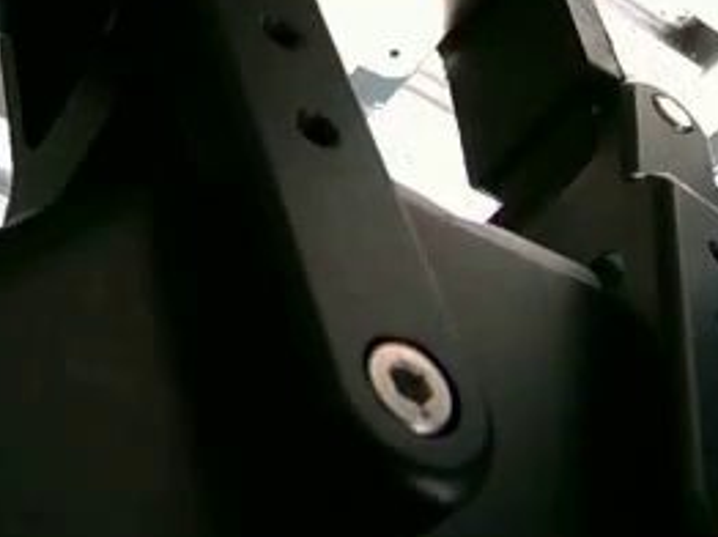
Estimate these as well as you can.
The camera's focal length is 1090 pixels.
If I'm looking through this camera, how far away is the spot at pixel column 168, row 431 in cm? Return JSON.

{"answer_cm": 7.1}

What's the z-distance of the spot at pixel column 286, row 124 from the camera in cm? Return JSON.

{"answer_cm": 8.4}

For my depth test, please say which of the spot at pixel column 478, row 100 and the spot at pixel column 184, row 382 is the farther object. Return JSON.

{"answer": "spot at pixel column 478, row 100"}

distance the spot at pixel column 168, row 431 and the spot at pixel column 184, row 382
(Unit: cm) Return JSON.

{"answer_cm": 0.4}

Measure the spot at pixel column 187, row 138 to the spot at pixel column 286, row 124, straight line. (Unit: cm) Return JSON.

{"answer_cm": 0.8}

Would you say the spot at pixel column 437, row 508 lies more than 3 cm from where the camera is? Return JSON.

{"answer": true}

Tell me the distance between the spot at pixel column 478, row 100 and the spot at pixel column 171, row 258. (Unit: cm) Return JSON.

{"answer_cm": 9.0}

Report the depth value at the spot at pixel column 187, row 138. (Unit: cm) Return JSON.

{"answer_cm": 8.6}

